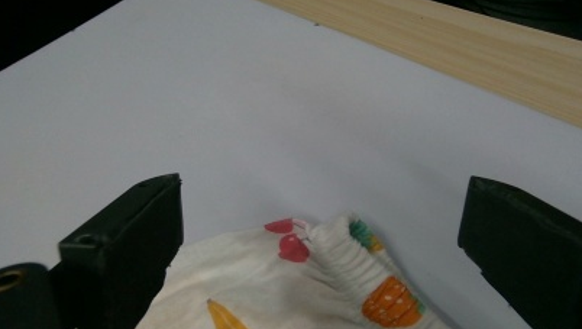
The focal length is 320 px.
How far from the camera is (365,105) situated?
182 millimetres

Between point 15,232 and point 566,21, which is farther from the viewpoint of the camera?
point 566,21

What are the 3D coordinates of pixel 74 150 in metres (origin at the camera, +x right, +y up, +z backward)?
(-0.142, 0.009, -0.204)

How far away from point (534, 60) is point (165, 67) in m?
0.26

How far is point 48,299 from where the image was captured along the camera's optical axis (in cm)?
5.0

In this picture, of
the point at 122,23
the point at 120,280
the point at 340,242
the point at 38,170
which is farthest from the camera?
the point at 122,23

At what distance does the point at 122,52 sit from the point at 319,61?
170mm

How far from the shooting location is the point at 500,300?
0.381ft

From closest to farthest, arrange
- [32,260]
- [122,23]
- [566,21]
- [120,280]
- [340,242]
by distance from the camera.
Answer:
[120,280] < [340,242] < [32,260] < [122,23] < [566,21]

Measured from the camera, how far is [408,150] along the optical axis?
0.16 m

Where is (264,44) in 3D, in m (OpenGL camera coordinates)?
(-0.020, 0.089, -0.232)

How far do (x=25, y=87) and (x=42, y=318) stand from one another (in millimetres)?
289

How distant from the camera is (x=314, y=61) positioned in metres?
0.21

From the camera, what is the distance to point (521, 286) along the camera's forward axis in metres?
0.07

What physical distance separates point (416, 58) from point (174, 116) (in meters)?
0.17

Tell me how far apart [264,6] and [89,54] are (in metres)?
0.16

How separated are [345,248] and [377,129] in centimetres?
7.5

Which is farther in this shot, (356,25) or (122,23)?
(122,23)

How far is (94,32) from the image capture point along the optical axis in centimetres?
28.8

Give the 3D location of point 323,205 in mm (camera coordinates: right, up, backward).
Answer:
(16, -19, -151)

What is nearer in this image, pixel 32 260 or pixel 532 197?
pixel 532 197

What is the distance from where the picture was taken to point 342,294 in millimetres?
119

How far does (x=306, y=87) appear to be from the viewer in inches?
7.80
